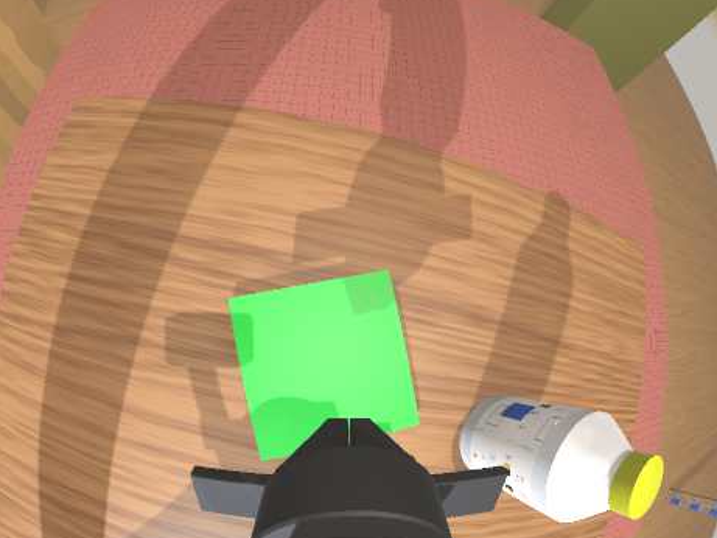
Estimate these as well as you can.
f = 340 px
depth reading for the bottle at pixel 560,457	125 mm
the tile at pixel 322,359 z-depth	197 mm
camera depth of the spot at 608,260	281 mm
